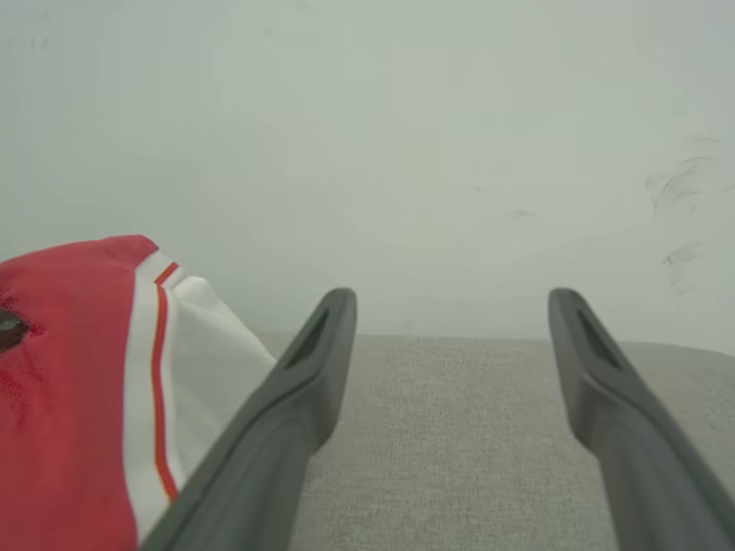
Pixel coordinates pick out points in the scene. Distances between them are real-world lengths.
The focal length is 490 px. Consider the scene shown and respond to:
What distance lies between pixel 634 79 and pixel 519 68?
129mm

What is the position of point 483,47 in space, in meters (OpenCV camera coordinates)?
(0.124, -0.246, 0.505)

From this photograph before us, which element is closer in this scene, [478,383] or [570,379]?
[570,379]

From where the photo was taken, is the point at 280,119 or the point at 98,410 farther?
the point at 280,119

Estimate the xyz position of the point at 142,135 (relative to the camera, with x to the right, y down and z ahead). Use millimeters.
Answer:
(-255, -162, 601)

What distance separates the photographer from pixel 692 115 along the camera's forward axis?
0.493 meters

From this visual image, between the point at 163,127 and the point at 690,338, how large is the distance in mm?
714

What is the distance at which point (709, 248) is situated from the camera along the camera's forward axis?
54.6 centimetres

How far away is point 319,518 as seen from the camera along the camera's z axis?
260 millimetres

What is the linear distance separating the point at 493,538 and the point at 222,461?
21.7cm

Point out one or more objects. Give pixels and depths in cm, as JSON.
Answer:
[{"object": "garment", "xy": [13, 419], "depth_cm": 14.4}, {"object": "pale wall", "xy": [451, 71], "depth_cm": 52.0}]

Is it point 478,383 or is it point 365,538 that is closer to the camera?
point 365,538

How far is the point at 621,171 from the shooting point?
1.734 feet

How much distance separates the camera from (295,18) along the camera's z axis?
0.526 meters

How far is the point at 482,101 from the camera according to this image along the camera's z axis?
0.526 metres

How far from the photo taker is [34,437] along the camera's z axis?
14.3 centimetres

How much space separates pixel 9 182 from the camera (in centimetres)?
65.0

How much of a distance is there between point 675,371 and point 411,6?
0.442 m
